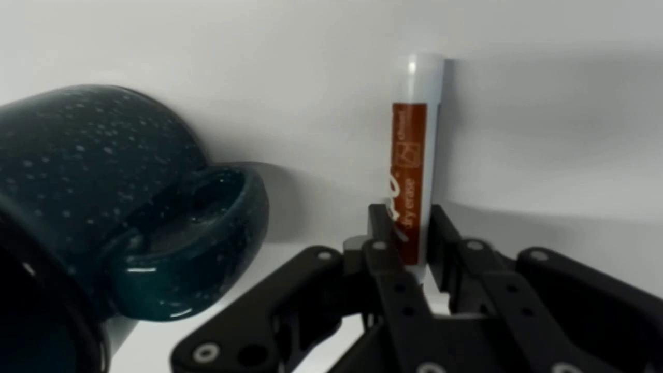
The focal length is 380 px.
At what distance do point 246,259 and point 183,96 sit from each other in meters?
0.082

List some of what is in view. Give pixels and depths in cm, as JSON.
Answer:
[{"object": "handle", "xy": [228, 266], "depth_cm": 13.2}, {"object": "marker", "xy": [411, 155], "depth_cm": 15.0}]

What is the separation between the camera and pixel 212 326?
0.090m

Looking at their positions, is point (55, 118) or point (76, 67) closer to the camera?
point (55, 118)

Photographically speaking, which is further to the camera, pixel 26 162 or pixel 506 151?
pixel 506 151

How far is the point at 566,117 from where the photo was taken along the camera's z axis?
0.509ft

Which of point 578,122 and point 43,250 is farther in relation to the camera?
point 578,122

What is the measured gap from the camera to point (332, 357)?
0.799 ft

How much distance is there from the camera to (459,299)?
0.126 meters

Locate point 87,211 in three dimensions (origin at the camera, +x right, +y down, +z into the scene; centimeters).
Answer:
(-7.4, 0.7, 11.4)

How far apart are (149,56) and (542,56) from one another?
16.0 centimetres

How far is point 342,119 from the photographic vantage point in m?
0.167

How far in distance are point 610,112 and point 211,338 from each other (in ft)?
0.545

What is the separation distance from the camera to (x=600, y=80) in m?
0.147

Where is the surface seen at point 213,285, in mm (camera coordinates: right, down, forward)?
(-40, 32, 127)

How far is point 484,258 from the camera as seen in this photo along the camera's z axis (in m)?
0.121

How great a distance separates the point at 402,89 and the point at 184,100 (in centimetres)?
9.7

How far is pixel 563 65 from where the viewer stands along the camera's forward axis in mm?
146
